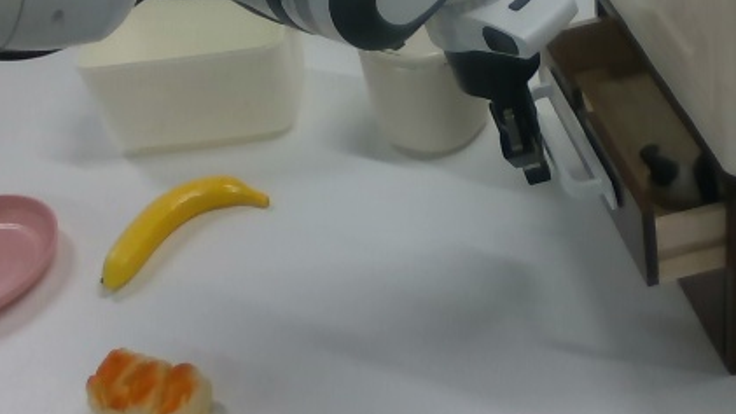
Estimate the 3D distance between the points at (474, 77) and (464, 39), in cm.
4.9
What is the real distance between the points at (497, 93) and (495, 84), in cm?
0.9
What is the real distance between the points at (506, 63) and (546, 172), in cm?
14.9
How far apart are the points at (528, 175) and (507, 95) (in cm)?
11.3
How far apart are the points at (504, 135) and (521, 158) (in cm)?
3.4
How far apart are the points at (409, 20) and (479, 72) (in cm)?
12.8
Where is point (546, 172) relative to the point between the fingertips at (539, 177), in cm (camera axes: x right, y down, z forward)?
0.5, -0.6, -1.3
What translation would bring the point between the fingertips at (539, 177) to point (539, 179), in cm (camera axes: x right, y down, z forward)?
-0.2, 0.0, -1.7
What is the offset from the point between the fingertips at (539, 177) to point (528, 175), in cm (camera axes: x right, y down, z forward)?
-1.1, -0.3, -2.1
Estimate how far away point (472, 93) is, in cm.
87.5
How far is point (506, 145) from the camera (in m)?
0.876
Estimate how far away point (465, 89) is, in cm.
87.9
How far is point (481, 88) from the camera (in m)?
0.866
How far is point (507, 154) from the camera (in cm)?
87.5
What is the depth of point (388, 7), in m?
0.731
